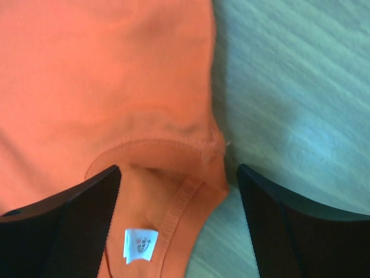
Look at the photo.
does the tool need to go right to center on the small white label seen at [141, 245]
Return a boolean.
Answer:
false
